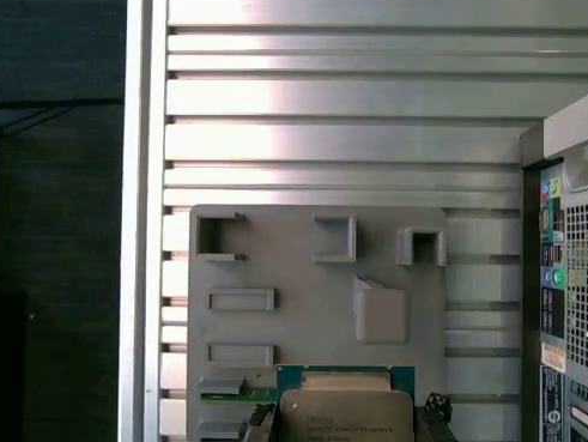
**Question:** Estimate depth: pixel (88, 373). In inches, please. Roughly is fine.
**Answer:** ~49 inches

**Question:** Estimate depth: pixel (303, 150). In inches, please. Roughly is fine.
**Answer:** ~16 inches

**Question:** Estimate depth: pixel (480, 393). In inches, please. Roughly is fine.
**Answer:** ~15 inches

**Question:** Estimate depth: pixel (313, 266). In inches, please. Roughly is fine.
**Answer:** ~16 inches

